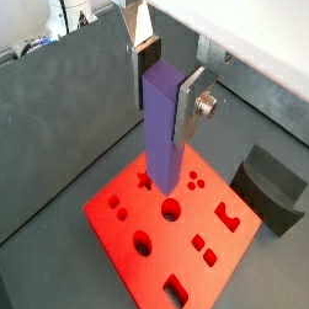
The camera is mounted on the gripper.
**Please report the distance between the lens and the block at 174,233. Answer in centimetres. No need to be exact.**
about 32 centimetres

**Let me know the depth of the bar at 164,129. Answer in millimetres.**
about 151 millimetres

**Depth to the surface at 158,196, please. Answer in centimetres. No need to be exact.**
about 36 centimetres

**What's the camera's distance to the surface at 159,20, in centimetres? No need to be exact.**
about 54 centimetres

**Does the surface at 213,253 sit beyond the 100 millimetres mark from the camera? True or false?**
true

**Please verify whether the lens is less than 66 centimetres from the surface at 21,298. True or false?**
true

